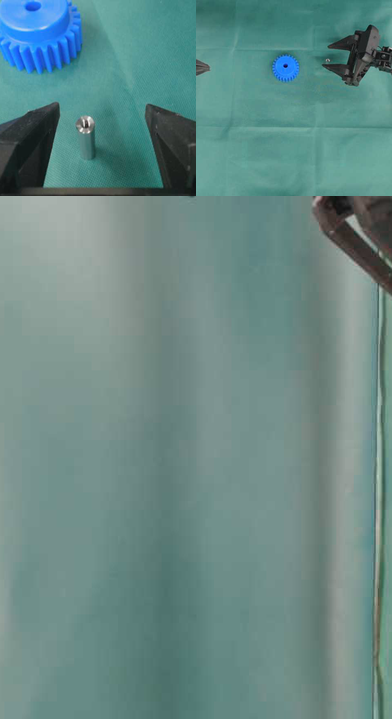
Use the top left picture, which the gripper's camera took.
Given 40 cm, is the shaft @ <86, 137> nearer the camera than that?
Yes.
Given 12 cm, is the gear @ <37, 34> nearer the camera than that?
No.
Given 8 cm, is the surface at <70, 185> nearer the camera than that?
No.
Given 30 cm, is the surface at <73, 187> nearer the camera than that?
Yes.
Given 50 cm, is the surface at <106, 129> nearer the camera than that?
Yes.
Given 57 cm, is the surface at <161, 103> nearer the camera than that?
Yes.
